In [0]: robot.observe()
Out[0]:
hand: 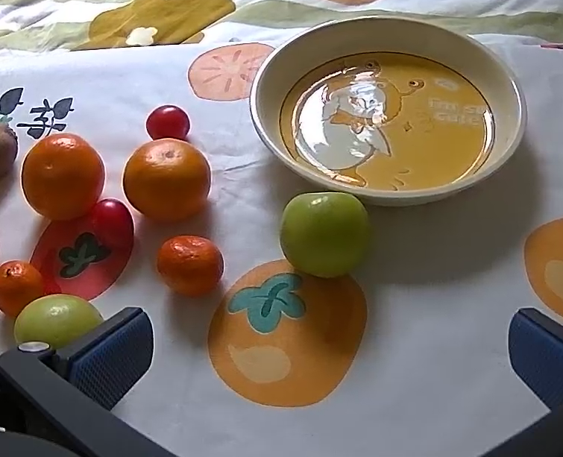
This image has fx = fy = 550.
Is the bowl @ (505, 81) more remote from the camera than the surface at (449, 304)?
yes
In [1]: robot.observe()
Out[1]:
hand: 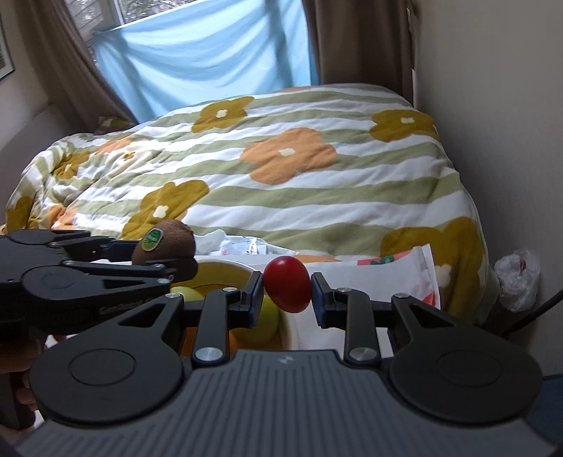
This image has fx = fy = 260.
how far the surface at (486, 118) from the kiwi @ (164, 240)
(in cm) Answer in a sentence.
The 3D distance between the surface at (486, 118) and the kiwi @ (164, 240) comes to 87.8 centimetres.
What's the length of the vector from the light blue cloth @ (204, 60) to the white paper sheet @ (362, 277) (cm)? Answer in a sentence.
A string stretched from the light blue cloth @ (204, 60) to the white paper sheet @ (362, 277) would measure 148.4 centimetres.
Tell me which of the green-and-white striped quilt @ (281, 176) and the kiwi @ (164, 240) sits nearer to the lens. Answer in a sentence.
Of the green-and-white striped quilt @ (281, 176) and the kiwi @ (164, 240), nearest the camera position is the kiwi.
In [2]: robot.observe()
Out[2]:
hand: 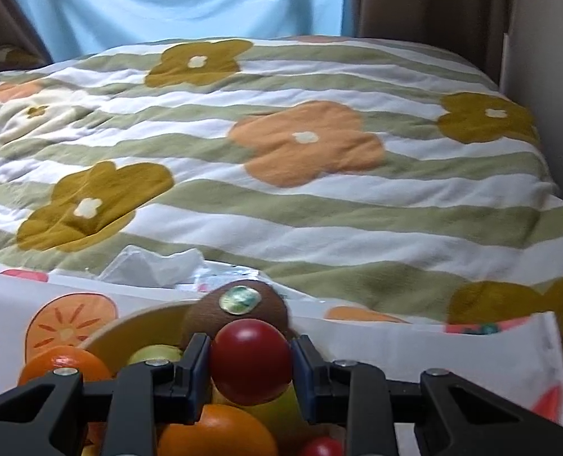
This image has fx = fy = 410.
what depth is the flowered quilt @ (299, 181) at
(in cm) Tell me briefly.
The flowered quilt @ (299, 181) is at a depth of 70.0 centimetres.
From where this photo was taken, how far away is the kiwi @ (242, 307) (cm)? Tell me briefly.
The depth at the kiwi @ (242, 307) is 22.4 centimetres.
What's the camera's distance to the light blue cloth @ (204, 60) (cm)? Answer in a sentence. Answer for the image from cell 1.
The light blue cloth @ (204, 60) lies at roughly 126.3 centimetres from the camera.
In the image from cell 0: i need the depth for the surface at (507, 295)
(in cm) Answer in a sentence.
The range from the camera to the surface at (507, 295) is 32.2 centimetres.
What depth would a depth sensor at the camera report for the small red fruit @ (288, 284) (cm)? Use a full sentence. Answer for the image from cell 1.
The distance between the camera and the small red fruit @ (288, 284) comes out to 12.9 centimetres.
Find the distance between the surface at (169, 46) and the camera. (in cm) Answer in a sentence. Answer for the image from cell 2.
The surface at (169, 46) lies at roughly 113.6 centimetres from the camera.
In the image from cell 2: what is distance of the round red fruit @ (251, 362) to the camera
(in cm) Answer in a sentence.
The round red fruit @ (251, 362) appears at a camera distance of 12.6 centimetres.
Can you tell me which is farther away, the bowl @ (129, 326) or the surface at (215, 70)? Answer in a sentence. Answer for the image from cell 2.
Measured from the camera, the farther of the bowl @ (129, 326) and the surface at (215, 70) is the surface at (215, 70).
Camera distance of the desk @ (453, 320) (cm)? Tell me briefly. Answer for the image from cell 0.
The depth of the desk @ (453, 320) is 31.7 centimetres.
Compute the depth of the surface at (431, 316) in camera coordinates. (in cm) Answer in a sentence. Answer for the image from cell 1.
The distance from the camera to the surface at (431, 316) is 7.5 centimetres.
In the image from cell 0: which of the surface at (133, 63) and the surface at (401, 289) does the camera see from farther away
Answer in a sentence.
Of the surface at (133, 63) and the surface at (401, 289), the one sitting further away is the surface at (133, 63).
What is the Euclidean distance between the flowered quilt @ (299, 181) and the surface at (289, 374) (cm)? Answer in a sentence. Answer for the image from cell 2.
The direct distance between the flowered quilt @ (299, 181) and the surface at (289, 374) works out to 58.4 centimetres.
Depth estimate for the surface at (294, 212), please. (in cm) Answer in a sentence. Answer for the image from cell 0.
The camera is separated from the surface at (294, 212) by 32.6 centimetres.
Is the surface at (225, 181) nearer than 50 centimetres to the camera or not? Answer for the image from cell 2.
no
